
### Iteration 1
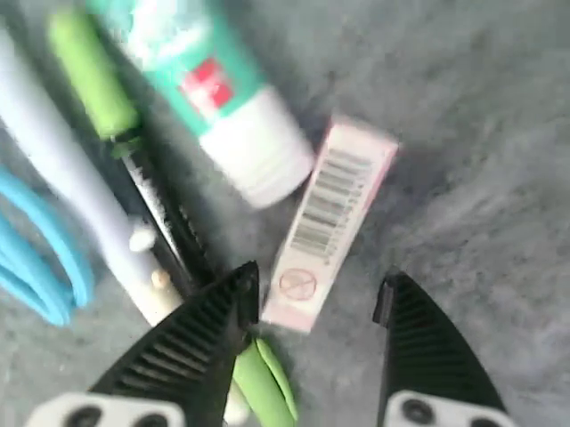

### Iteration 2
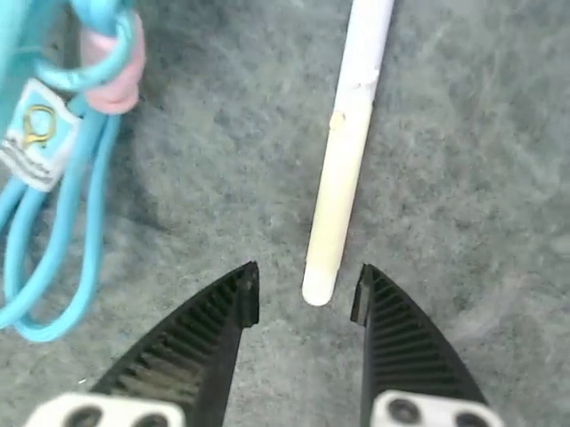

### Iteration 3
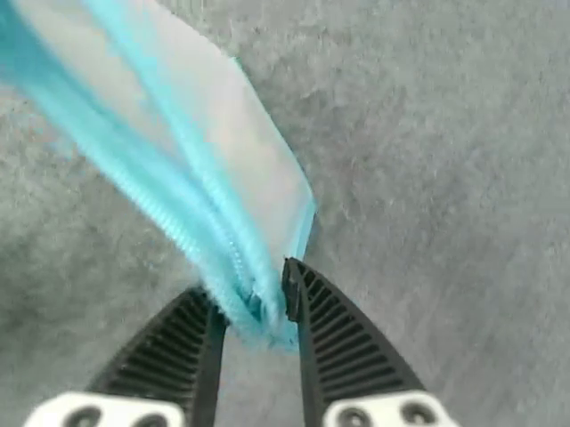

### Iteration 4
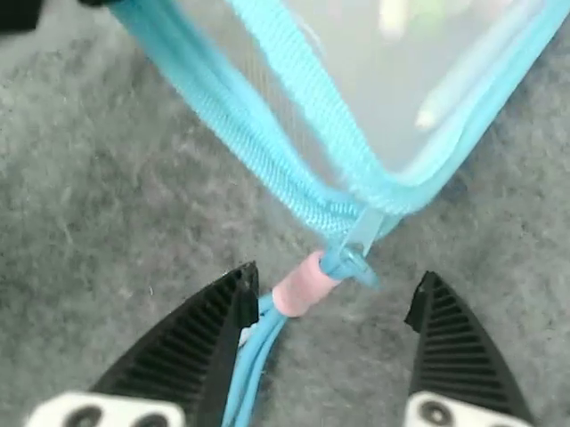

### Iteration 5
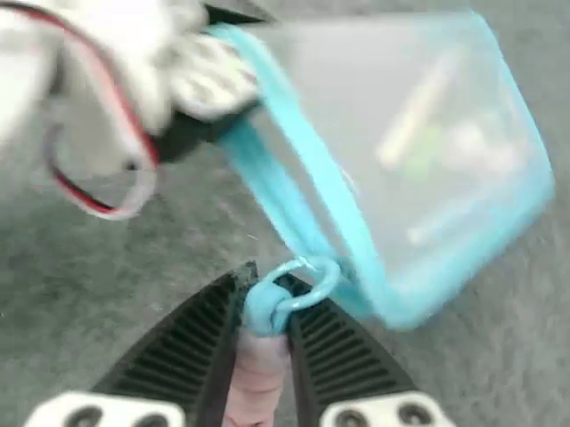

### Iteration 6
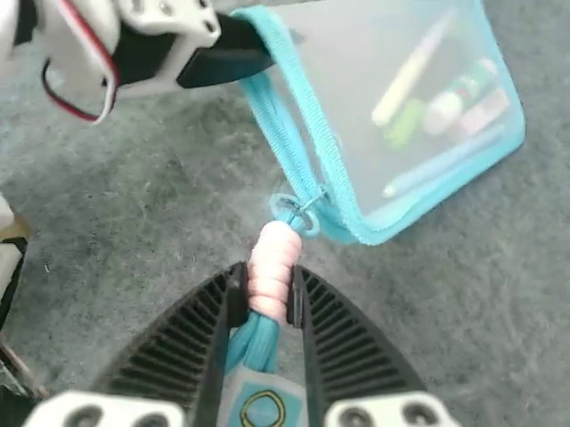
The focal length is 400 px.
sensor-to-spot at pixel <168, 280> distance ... 10.4 inches
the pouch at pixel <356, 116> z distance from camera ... 9.1 inches
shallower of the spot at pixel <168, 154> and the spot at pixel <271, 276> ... the spot at pixel <271, 276>
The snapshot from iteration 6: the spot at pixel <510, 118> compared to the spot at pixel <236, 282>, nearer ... the spot at pixel <236, 282>
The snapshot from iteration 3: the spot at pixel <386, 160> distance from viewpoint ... 12.1 inches
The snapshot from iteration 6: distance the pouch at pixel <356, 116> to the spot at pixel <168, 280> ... 6.2 inches
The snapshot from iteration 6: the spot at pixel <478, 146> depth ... 11.5 inches
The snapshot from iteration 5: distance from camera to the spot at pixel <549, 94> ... 12.0 inches
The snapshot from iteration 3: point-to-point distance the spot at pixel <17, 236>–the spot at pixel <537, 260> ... 15.2 inches
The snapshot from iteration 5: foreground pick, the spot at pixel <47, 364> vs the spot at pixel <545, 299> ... the spot at pixel <47, 364>
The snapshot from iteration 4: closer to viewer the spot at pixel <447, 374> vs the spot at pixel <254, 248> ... the spot at pixel <447, 374>
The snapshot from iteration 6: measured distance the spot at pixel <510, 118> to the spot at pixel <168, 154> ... 10.1 inches
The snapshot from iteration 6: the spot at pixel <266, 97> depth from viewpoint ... 8.6 inches
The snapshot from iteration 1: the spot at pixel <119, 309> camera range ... 5.3 inches
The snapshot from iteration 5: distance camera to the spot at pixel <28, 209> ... 8.9 inches
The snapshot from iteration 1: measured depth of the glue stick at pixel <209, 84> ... 3.3 inches
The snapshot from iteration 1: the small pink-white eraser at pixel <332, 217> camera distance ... 4.0 inches
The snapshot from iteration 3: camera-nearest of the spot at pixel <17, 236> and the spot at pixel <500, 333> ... the spot at pixel <17, 236>
